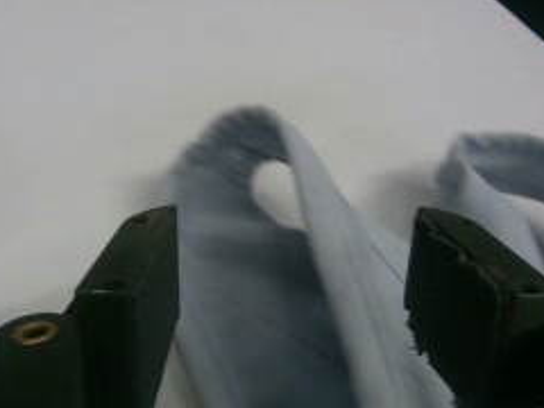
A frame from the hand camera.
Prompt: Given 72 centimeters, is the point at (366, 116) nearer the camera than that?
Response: yes

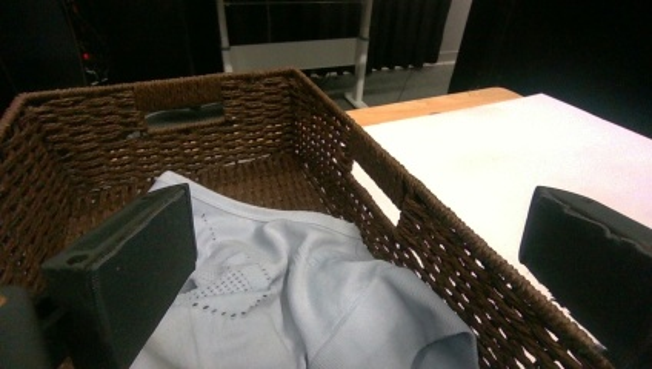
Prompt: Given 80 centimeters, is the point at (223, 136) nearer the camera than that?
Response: yes

